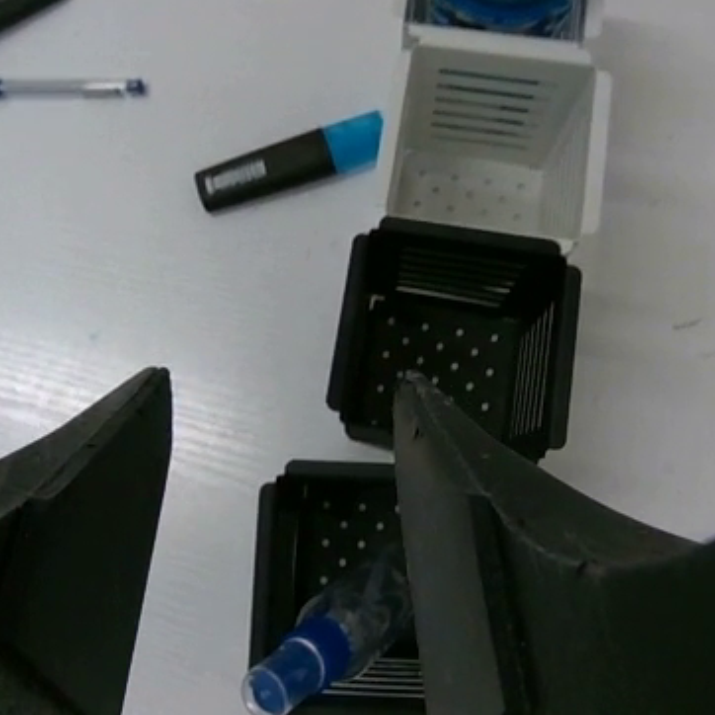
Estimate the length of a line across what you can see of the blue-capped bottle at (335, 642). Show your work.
Real span ≈ 2.9 cm
Endpoints: (306, 605), (359, 672)
Span in pixels = √((359 − 306)² + (672 − 605)²) = 85 px
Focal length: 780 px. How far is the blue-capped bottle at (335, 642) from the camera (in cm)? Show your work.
Depth = focal length × real span ÷ span in pixels = 780 × 2.9 ÷ 85 = 26.6 cm
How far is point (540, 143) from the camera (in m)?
0.378
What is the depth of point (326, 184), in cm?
41.8
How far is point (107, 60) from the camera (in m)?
0.450
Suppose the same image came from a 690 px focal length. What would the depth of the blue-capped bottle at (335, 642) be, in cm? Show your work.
Depth = focal length × real span ÷ span in pixels = 690 × 2.9 ÷ 85 = 23.5 cm
